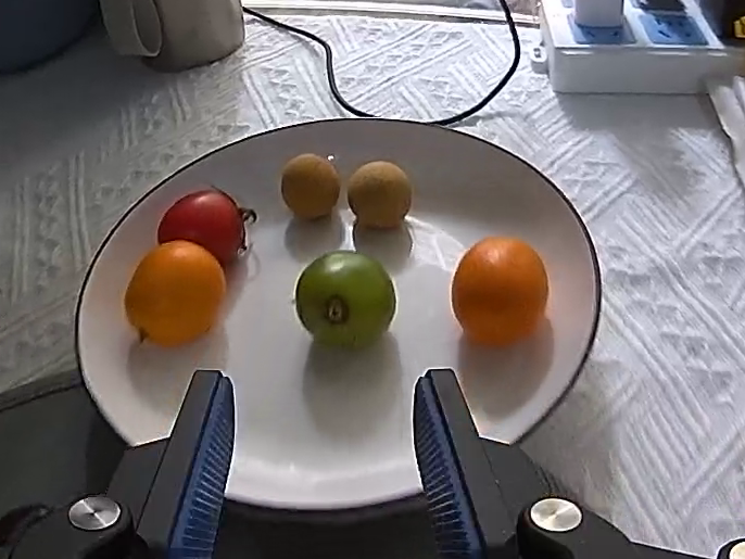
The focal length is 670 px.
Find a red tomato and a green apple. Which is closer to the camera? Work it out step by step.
Red tomato: pixel (202, 223), depth ≈ 24.8 cm
Green apple: pixel (344, 299), depth ≈ 20.7 cm
Compare the depths: 20.7 < 24.8
Answer: green apple
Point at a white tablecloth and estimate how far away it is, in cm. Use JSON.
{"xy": [712, 372], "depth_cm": 20.0}
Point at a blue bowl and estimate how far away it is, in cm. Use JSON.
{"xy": [1, 8], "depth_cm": 37.3}
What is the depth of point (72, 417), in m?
0.225
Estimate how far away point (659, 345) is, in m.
0.213
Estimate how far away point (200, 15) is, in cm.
37.7
